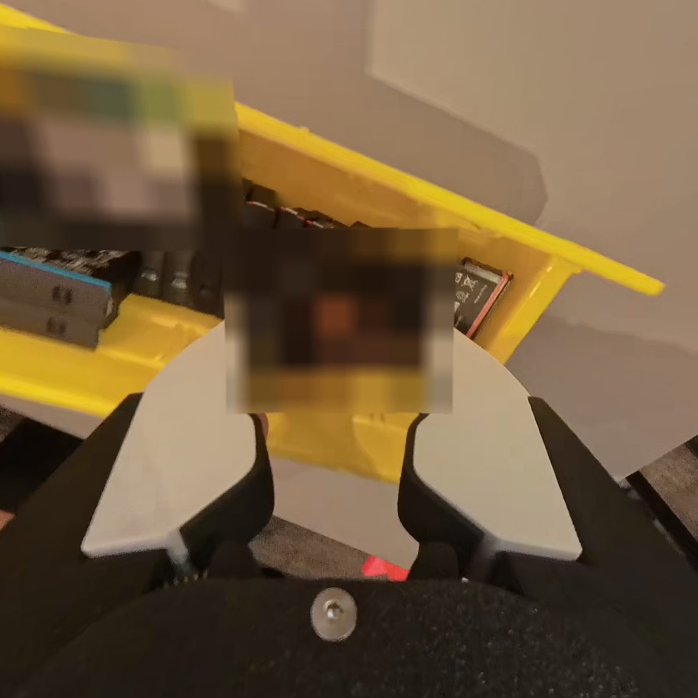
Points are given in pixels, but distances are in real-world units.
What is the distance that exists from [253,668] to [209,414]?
0.049 m

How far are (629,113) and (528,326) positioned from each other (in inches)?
4.21

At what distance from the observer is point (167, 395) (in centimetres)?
8.8

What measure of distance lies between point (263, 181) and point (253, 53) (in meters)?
0.052

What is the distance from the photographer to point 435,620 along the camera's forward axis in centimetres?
4.9

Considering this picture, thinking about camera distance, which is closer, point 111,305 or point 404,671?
point 404,671

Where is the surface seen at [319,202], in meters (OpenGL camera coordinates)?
(-0.013, 0.064, -0.169)

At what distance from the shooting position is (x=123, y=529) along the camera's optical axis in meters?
0.061

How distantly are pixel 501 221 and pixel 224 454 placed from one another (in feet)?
0.285

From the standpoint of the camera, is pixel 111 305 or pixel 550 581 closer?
pixel 550 581

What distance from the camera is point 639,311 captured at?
0.777 ft

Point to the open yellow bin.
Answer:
(358,187)

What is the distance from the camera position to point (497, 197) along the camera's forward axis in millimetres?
197

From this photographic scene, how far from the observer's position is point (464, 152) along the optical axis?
0.607 ft

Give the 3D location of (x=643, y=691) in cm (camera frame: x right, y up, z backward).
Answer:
(3.5, -4.0, -4.8)

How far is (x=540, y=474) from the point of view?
0.243 ft

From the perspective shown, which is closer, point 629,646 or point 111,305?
point 629,646

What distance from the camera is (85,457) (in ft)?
0.238
